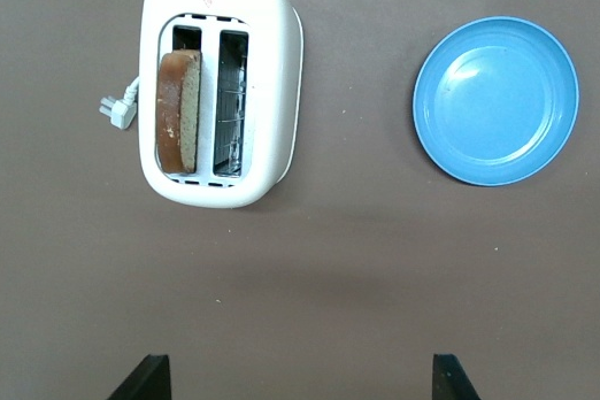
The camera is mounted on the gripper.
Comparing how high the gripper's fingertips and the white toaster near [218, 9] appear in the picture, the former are lower.
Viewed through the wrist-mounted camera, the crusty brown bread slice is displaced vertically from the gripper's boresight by 13 centimetres up.
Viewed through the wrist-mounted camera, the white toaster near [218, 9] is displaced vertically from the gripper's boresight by 20 centimetres up.
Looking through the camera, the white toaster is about 38 centimetres away.
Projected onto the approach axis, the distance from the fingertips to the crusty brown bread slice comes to 19 centimetres.
